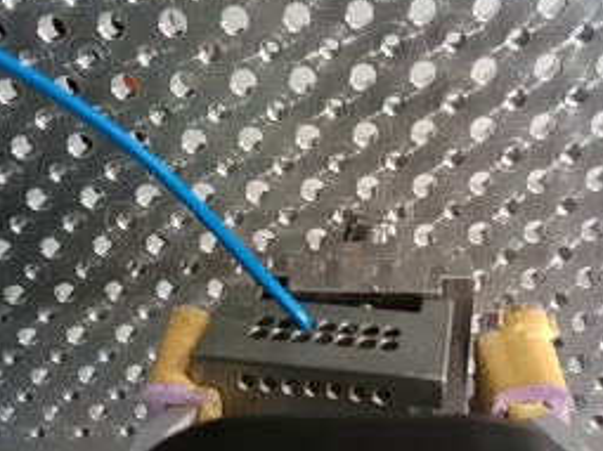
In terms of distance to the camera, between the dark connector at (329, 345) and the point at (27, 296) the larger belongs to the point at (27, 296).
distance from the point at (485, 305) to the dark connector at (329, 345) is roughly 14.3cm
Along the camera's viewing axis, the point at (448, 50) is 22.9cm out.
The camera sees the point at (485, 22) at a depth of 22.4cm.
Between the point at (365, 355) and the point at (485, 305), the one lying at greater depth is the point at (485, 305).
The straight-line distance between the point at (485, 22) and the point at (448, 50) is 1.5cm.
